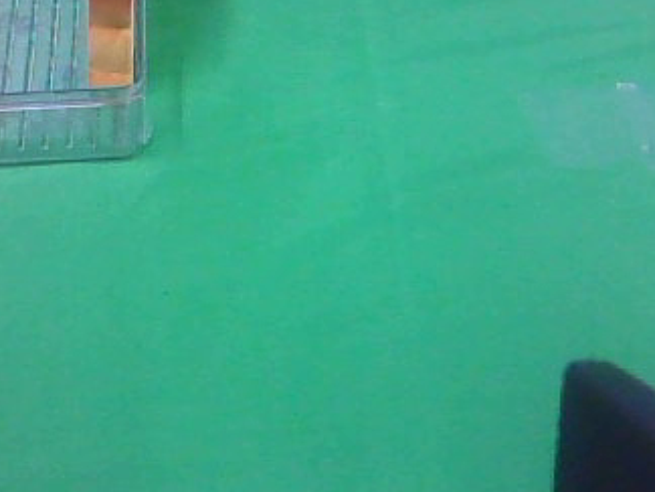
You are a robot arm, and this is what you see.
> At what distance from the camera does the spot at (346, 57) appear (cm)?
About 49.7 centimetres
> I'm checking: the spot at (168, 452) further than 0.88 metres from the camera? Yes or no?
No
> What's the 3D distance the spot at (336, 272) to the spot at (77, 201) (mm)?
About 118 millimetres
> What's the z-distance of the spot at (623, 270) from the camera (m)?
About 0.431 metres
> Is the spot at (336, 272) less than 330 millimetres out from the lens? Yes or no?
No
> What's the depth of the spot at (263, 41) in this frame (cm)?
About 50.1 centimetres
